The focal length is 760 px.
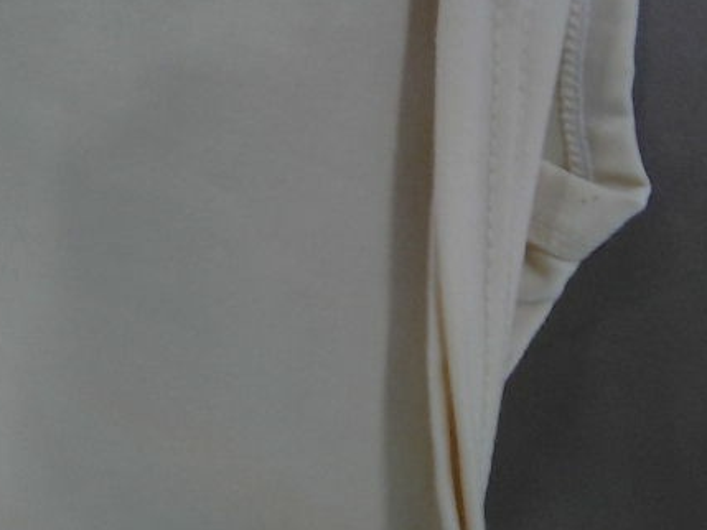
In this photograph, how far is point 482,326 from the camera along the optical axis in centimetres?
15.7

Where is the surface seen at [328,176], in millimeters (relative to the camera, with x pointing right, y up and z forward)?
(-5, 19, 167)

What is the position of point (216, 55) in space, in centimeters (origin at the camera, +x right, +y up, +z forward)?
(-3.0, 4.6, 16.6)

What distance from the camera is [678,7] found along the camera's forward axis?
16.7cm

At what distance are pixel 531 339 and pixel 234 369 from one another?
0.221 feet

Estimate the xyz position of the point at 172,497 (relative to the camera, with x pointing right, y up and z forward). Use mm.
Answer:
(-40, -52, 175)

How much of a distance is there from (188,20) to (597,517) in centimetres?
14.6

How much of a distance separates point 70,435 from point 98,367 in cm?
1.7

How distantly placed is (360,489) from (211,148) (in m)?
0.08

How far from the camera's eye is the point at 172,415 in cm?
17.2

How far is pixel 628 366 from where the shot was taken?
17.5 cm

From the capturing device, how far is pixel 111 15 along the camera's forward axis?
0.544 feet

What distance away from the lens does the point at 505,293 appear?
0.16 metres

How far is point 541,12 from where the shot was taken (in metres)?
0.16

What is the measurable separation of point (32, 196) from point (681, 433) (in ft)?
0.52

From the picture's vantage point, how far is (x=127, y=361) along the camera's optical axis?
0.562 feet

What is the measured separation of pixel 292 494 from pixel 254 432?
0.02m

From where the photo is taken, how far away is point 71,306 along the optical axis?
0.17 m
